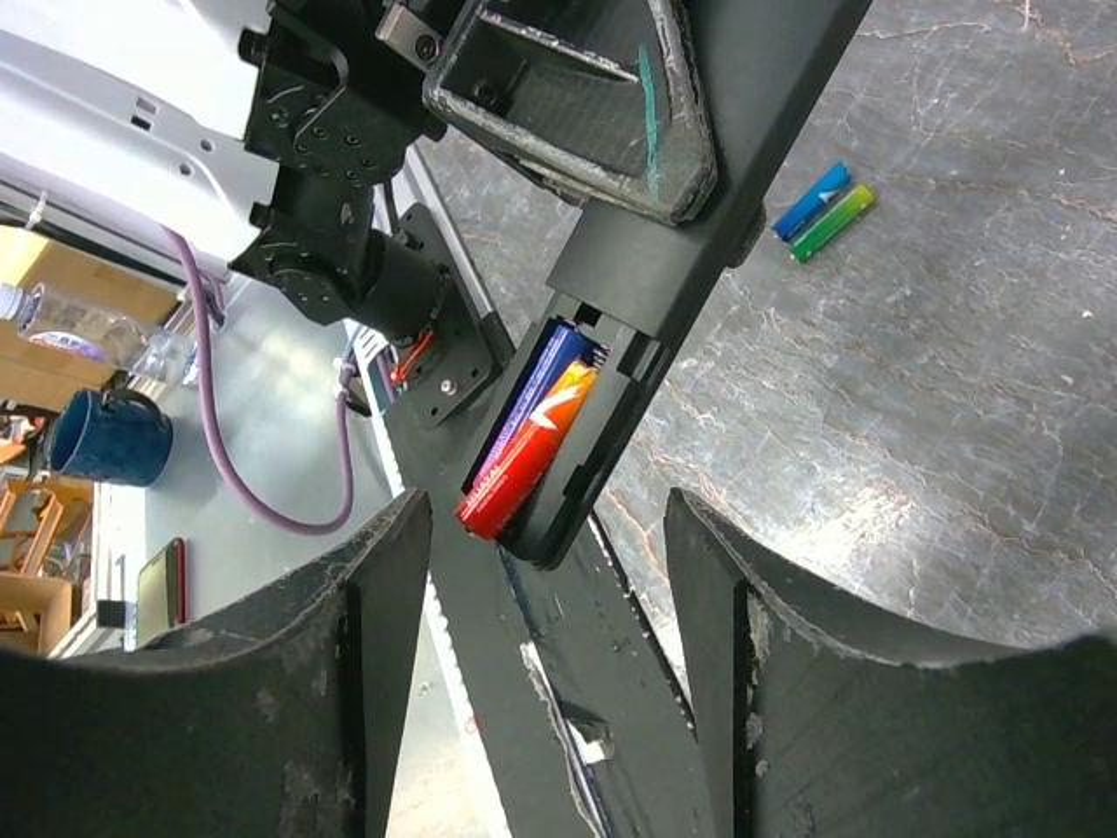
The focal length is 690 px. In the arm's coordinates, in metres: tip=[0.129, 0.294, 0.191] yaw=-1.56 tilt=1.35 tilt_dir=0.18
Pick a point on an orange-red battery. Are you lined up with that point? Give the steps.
Orange-red battery: at (513, 475)
Spot straight below the gripper: (545, 503)
Offset right in the picture ≈ 0.001 m
Offset up in the picture ≈ 0.002 m
Picture right, in the arm's axes = (cos(yaw), sin(yaw)) = (cos(-1.56), sin(-1.56)) = (0.011, -1.000)
Picture up, in the arm's axes = (-sin(yaw), cos(yaw)) = (1.000, 0.011)
Move = offset right × picture right + offset up × picture up = 0.001 × (0.011, -1.000) + 0.002 × (1.000, 0.011) = (0.002, -0.001) m
Target = tip + move = (0.129, 0.294) + (0.002, -0.001) = (0.131, 0.293) m
Distance to move = √(0.002² + (-0.001)²) = 0.002 m
Lined up (within 0.02 m)? 0.002 < 0.02, so yes
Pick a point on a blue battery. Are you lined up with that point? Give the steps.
Blue battery: at (835, 178)
Spot straight below the gripper: (545, 503)
Offset right in the picture ≈ 0.046 m
Offset up in the picture ≈ 0.189 m
Picture right, in the arm's axes = (cos(yaw), sin(yaw)) = (cos(-1.56), sin(-1.56)) = (0.011, -1.000)
Picture up, in the arm's axes = (-sin(yaw), cos(yaw)) = (1.000, 0.011)
Move = offset right × picture right + offset up × picture up = 0.046 × (0.011, -1.000) + 0.189 × (1.000, 0.011) = (0.190, -0.044) m
Target = tip + move = (0.129, 0.294) + (0.190, -0.044) = (0.319, 0.250) m
Distance to move = √(0.190² + (-0.044)²) = 0.195 m
Lined up (within 0.02 m)? 0.195 ≥ 0.02, so no
